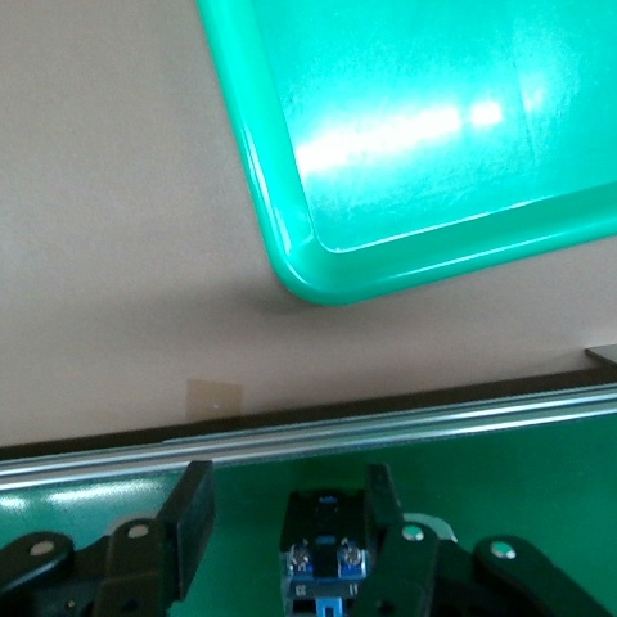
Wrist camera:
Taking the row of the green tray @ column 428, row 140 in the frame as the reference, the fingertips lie below it.
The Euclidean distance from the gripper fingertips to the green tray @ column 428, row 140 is 16.4 centimeters.
